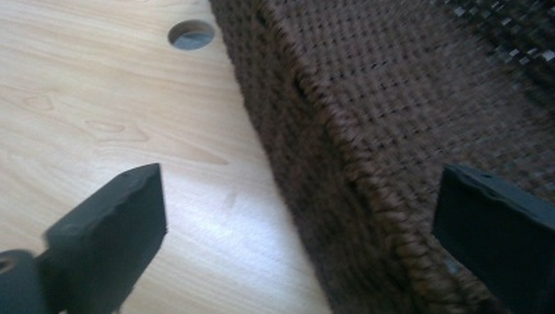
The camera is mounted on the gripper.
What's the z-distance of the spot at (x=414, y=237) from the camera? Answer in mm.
It's 85 millimetres away.
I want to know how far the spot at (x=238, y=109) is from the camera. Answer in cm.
Looks like 26.3 centimetres.
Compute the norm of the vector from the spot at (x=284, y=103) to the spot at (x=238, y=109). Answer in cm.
About 11.9 centimetres.
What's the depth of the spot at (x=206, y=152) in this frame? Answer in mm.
The spot at (x=206, y=152) sits about 240 millimetres away.
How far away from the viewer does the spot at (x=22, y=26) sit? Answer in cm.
I'd estimate 31.7 centimetres.
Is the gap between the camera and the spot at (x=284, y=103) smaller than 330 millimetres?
yes
